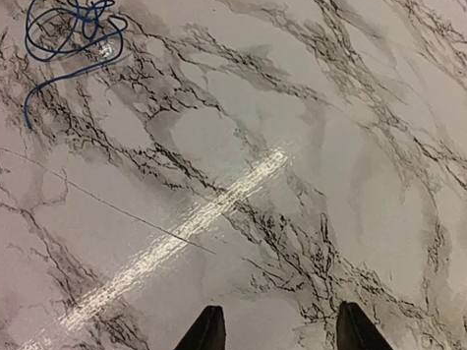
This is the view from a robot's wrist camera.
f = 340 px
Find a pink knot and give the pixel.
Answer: The camera can't see the pink knot from here.
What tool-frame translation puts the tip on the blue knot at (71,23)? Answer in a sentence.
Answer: Go 172 mm to the left, 80 mm up and 193 mm forward.
